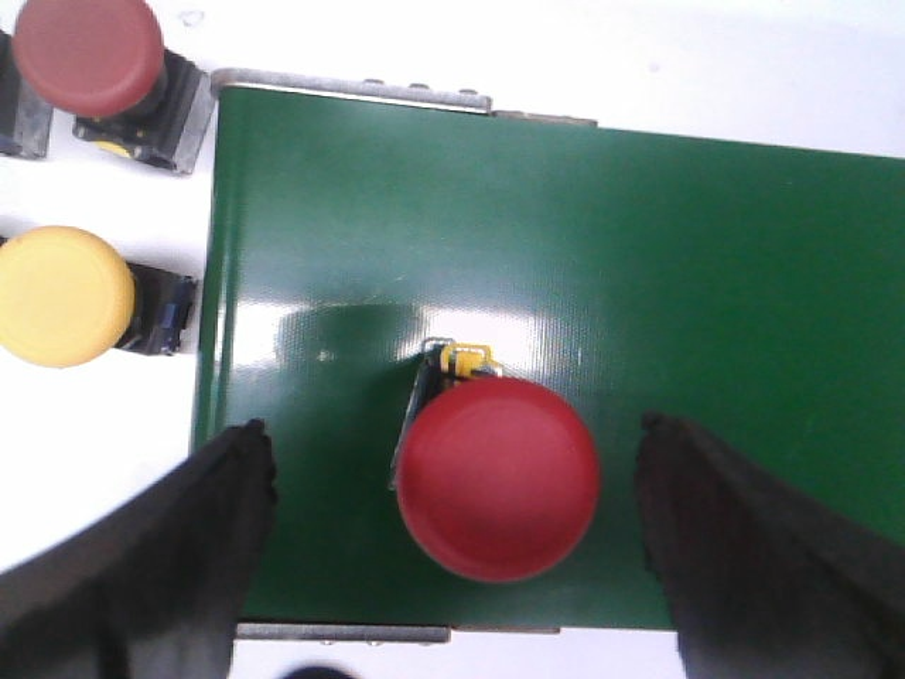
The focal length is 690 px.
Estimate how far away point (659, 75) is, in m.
0.284
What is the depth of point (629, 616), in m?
0.208
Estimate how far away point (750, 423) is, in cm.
21.4
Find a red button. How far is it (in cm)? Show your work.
Pixel: (498, 484)
Opposite edges: (499, 378), (499, 580)
Size in pixels = 580 − 378 = 202 px
Physical size ≈ 3.9 cm
Distance from the camera = focal length × physical size ÷ size in pixels = 690 × 3.9 ÷ 202 = 13.3 cm
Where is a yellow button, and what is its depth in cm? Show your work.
Pixel: (67, 286)
Opposite edges: (67, 227), (67, 365)
Size in pixels = 365 − 227 = 138 px
Physical size ≈ 3.7 cm
Distance from the camera = focal length × physical size ÷ size in pixels = 690 × 3.7 ÷ 138 = 18.5 cm
